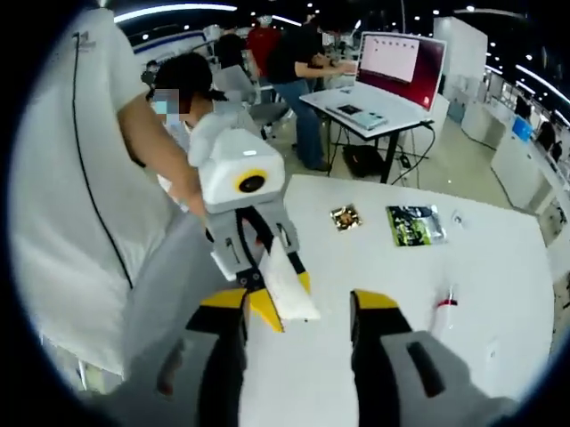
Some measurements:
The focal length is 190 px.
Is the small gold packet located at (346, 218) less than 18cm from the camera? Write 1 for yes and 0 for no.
0

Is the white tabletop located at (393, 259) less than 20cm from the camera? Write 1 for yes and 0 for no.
0

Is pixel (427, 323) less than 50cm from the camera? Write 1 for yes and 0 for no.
1

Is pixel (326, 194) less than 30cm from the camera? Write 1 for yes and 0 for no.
0

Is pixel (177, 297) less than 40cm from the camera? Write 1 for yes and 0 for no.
1

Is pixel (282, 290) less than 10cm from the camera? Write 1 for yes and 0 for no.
0

